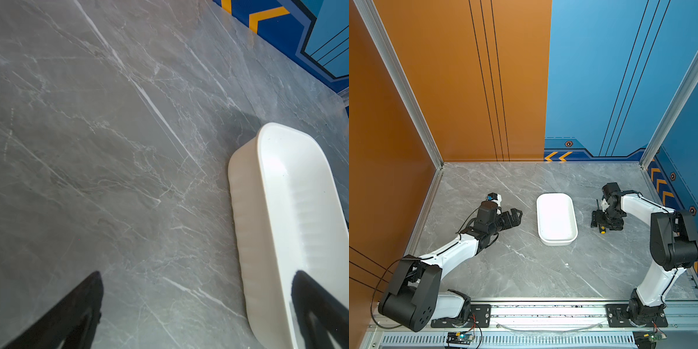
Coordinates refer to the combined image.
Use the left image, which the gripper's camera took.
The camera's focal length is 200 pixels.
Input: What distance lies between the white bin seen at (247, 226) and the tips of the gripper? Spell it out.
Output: fourteen centimetres
